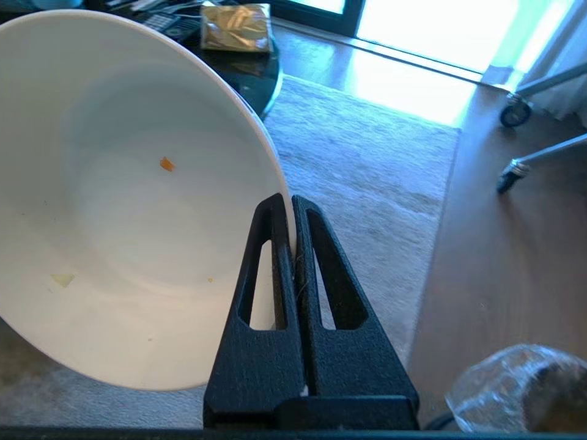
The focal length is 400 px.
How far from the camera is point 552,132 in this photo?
1.541m

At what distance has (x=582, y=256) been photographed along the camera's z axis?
1147mm

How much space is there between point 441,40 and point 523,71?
0.417 metres

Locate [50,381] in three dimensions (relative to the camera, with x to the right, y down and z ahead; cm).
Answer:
(-46.8, 31.1, 70.6)

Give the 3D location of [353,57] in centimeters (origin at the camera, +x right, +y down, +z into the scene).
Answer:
(25.6, -71.6, 175.8)

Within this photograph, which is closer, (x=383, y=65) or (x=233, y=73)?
(x=233, y=73)

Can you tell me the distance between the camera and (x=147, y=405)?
706 millimetres

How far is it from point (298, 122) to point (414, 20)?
99.1 centimetres

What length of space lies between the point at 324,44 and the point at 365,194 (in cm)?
95.6

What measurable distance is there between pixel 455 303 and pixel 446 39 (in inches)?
56.56

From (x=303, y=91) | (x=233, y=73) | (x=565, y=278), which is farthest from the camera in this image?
(x=303, y=91)

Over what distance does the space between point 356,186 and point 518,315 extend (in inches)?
20.90

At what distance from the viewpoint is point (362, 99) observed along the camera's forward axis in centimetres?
153.8

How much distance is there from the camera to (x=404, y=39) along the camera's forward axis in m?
1.931

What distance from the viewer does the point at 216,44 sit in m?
0.744

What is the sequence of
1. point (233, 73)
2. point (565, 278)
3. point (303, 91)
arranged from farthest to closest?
point (303, 91) > point (565, 278) > point (233, 73)

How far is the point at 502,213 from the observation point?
1.236 m

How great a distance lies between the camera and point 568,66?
4.935ft

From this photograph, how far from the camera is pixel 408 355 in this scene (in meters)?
0.865

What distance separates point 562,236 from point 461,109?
0.621 m

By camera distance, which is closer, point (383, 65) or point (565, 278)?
point (565, 278)

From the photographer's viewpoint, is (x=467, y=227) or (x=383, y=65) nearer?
(x=467, y=227)

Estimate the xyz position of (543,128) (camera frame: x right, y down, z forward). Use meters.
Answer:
(0.926, -0.343, 1.553)
